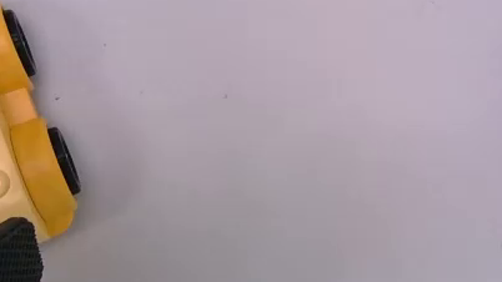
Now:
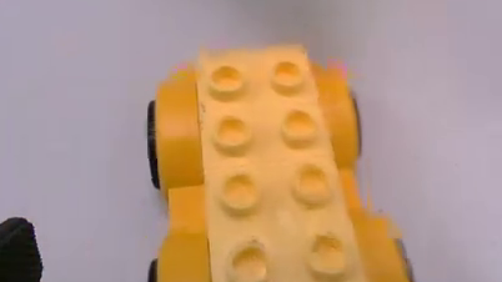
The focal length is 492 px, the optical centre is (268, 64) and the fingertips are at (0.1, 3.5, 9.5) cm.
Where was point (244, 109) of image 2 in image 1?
out of view
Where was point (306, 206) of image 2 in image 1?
out of view
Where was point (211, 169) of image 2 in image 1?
out of view
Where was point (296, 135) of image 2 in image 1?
out of view
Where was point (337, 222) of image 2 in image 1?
out of view
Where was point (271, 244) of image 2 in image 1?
out of view
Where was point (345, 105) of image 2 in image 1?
[2, 41]
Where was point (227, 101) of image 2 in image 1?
out of view
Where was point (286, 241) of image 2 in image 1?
out of view
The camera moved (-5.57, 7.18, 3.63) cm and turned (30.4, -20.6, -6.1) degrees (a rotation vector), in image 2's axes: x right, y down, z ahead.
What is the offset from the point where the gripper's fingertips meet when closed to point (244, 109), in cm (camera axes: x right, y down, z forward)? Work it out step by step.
Same point in image 1: out of view, so can't triangulate
Depth ≈ 12.7 cm
Right of the camera = (x - centre x) × depth / focal length = (244 - 268) × 12.7 / 492 = -0.6 cm
Down from the camera = (y - centre y) × depth / focal length = (109 - 64) × 12.7 / 492 = 1.2 cm
From the fingertips = (right, down, depth) - fingertips = (-0.6, 1.2, 12.7) - (0.1, 3.5, 9.5) = (-0.7, -2.3, 3.2) cm
Is that point where the fingertips would close? no
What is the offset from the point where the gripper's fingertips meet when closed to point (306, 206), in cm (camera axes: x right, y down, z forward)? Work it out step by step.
Same point in image 1: out of view, so can't triangulate
Depth ≈ 11.1 cm
Right of the camera = (x - centre x) × depth / focal length = (306 - 268) × 11.1 / 492 = 0.9 cm
Down from the camera = (y - centre y) × depth / focal length = (206 - 64) × 11.1 / 492 = 3.2 cm
From the fingertips = (right, down, depth) - fingertips = (0.9, 3.2, 11.1) - (0.1, 3.5, 9.5) = (0.8, -0.3, 1.6) cm
Is that point where the fingertips would close? no
